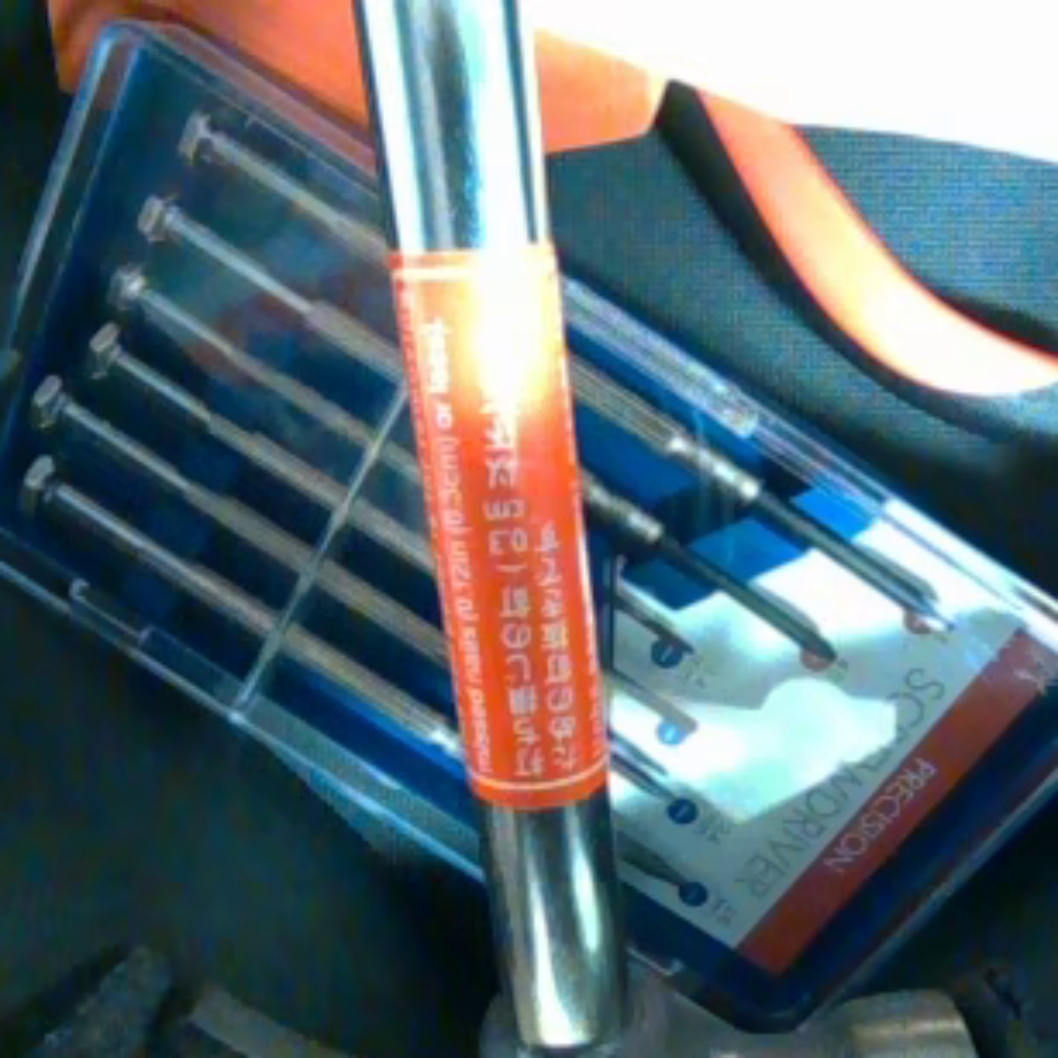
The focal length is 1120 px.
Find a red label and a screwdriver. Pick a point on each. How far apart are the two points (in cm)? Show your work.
Red label: pixel (480, 294), depth ≈ 6.8 cm
Screwdriver: pixel (205, 143), depth ≈ 11.9 cm
Difference across the image ≈ 4.6 cm
Depth difference = 11.9 - 6.8 = 5.1 cm
Total distance = sqrt(difference across the image^2 + depth difference^2) = sqrt(4.6^2 + 5.1^2) = 6.9 cm
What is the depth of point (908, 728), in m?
0.137
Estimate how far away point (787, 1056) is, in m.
0.087
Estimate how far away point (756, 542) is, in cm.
12.9
